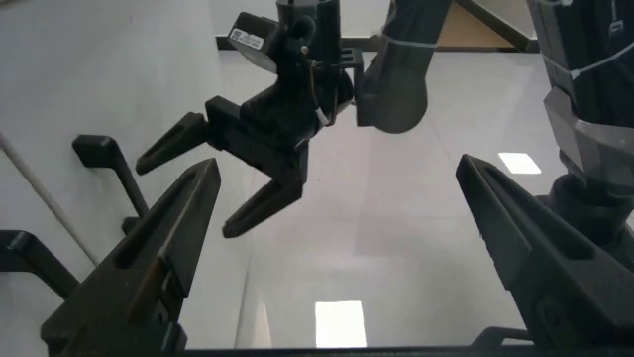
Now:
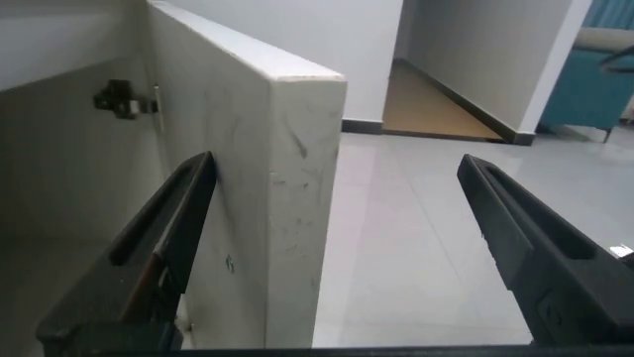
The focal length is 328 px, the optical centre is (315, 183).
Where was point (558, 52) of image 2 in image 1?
out of view
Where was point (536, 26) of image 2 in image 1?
out of view
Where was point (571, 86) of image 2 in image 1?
out of view
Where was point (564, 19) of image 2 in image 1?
out of view
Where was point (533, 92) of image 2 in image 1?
out of view
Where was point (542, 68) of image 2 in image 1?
out of view
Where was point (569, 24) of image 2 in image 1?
out of view
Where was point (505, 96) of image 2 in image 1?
out of view
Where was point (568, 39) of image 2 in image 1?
out of view
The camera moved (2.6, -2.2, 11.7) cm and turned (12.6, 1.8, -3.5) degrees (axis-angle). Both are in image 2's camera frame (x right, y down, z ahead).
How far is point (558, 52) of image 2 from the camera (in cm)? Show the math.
Match in image 1: out of view, so can't triangulate
Depth by eye ≈ 173.6 cm
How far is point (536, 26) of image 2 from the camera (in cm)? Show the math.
Match in image 1: out of view, so can't triangulate
Depth by eye ≈ 179.8 cm
